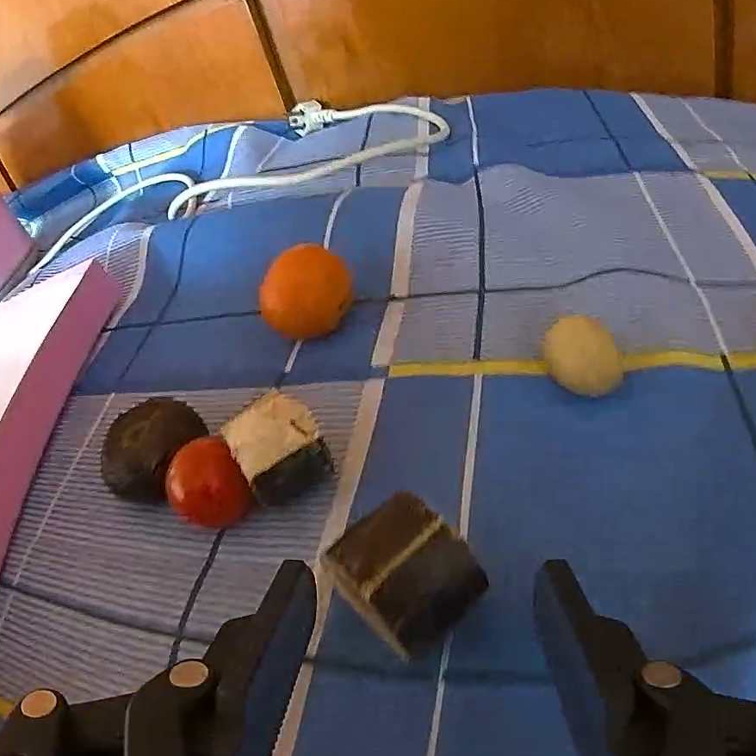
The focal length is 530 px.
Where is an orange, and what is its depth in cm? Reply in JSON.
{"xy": [306, 290], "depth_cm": 19.8}
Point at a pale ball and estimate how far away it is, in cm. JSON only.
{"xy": [582, 356], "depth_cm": 16.0}
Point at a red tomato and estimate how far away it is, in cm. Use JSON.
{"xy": [207, 481], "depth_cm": 14.8}
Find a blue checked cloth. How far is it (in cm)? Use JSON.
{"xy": [694, 518], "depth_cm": 13.2}
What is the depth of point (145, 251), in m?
0.28
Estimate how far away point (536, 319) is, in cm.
19.8
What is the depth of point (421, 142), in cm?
31.2
